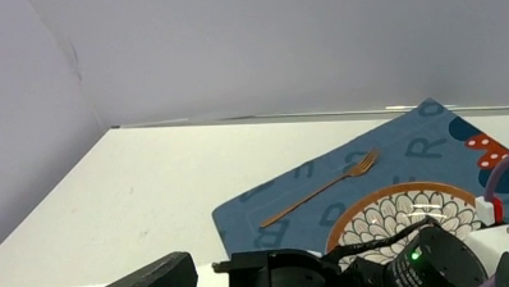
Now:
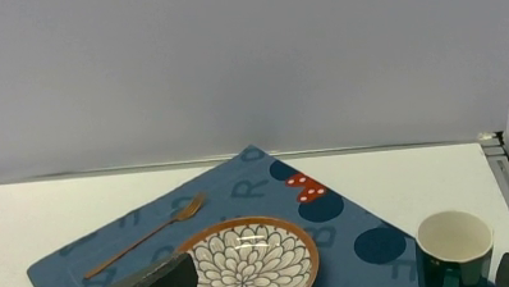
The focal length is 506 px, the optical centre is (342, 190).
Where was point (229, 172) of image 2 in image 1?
[405, 127]
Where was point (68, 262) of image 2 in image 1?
[247, 208]
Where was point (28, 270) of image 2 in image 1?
[213, 213]
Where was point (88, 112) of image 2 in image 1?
[271, 59]
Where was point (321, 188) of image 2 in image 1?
[506, 154]
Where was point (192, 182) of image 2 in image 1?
[367, 135]
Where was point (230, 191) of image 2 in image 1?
[405, 149]
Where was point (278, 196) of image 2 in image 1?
[456, 159]
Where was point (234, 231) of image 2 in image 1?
[407, 195]
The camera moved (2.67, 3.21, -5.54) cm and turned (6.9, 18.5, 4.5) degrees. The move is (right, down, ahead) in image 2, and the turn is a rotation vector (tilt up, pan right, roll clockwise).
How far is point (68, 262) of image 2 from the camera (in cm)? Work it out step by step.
In image 1: (247, 208)
Lens distortion: small
Without the rotation = (247, 208) rotated by (-6.9, -18.5, -4.5) degrees = (62, 292)
Shift in y = 292 − 262 = 30 px
Pixels from centre = 292 − 190 = 102 px
Depth = (focal length × move down − pixels from centre × move ahead) / shift = (506 × 3.21 − 102 × (-5.54)) / 30 = (1624.26 − (-565.08)) / 30 = 2189.34 / 30 = 73.0 cm
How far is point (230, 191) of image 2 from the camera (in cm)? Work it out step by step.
In image 1: (405, 149)
Lens distortion: small
Without the rotation = (405, 149) rotated by (-6.9, -18.5, -4.5) degrees = (239, 212)
Shift in y = 212 − 191 = 21 px
Pixels from centre = 212 − 190 = 22 px
Depth = (focal length × move down − pixels from centre × move ahead) / shift = (506 × 3.21 − 22 × (-5.54)) / 21 = (1624.26 − (-121.88)) / 21 = 1746.14 / 21 = 83.1 cm
